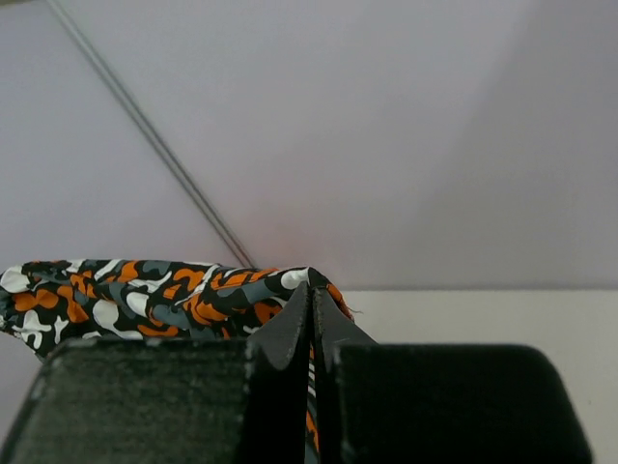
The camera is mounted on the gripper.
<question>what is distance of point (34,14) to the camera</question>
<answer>around 731 mm</answer>
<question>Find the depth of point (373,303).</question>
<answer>around 888 mm</answer>
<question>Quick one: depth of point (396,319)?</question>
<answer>around 814 mm</answer>
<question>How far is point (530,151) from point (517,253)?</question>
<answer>around 234 mm</answer>
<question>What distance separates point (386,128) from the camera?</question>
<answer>around 664 mm</answer>
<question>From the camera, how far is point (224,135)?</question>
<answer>around 833 mm</answer>
